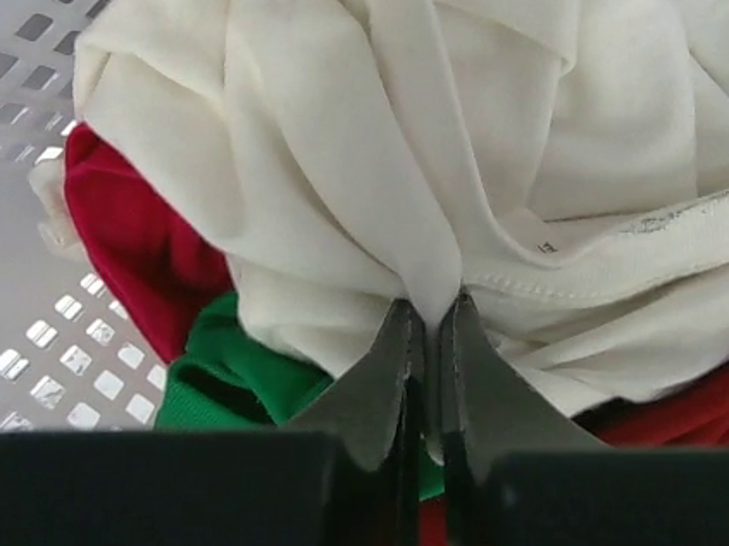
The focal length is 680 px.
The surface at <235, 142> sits 145 mm from the camera.
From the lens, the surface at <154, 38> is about 145 mm away.
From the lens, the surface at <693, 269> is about 135 mm away.
